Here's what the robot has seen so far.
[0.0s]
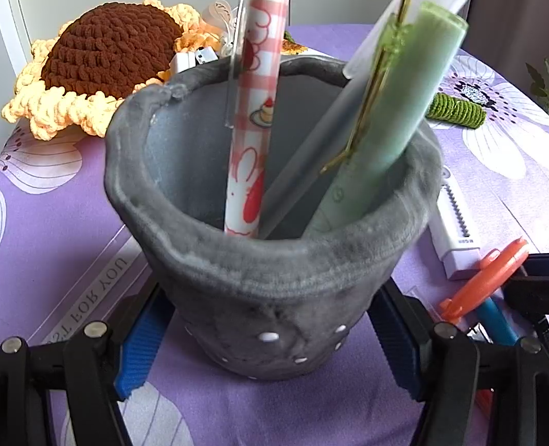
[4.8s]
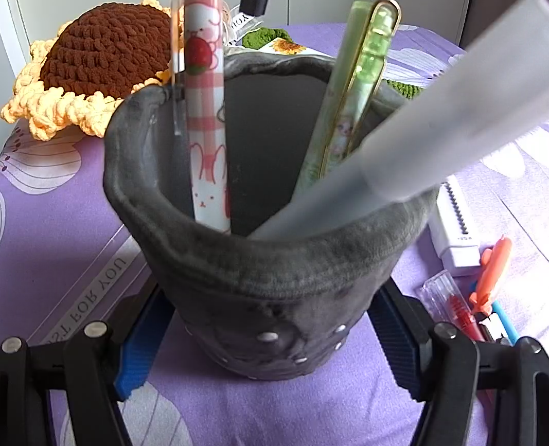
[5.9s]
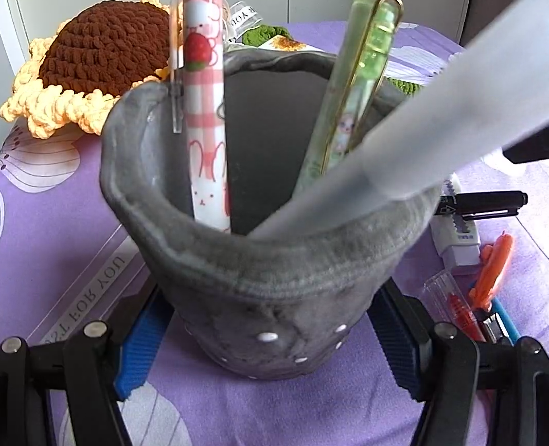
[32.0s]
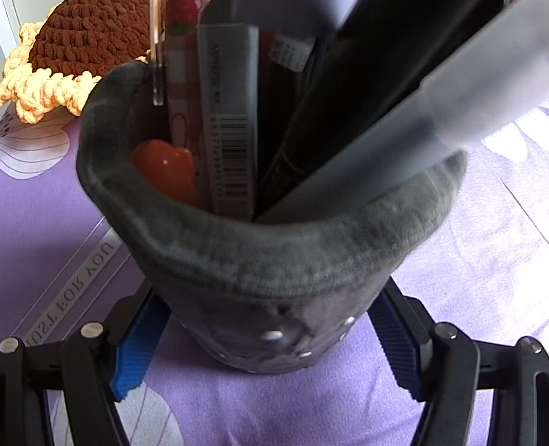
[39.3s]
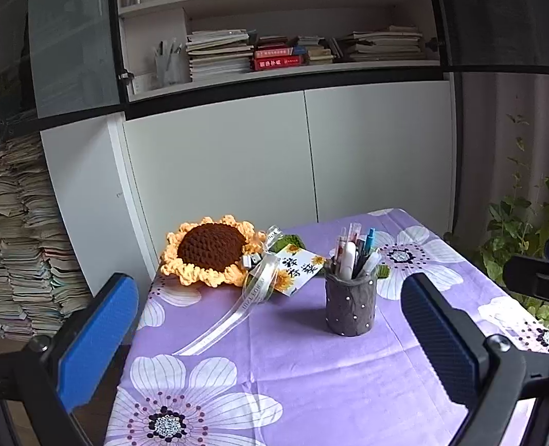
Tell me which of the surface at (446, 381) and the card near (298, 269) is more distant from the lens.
card near (298, 269)
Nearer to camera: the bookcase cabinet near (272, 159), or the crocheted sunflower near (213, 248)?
crocheted sunflower
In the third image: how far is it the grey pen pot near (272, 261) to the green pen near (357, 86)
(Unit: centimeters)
4.3
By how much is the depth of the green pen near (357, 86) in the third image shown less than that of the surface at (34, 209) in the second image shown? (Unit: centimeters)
10.9
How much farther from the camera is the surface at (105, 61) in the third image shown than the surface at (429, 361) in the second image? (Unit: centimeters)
10.8
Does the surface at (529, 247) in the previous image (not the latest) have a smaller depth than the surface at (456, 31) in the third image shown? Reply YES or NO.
YES
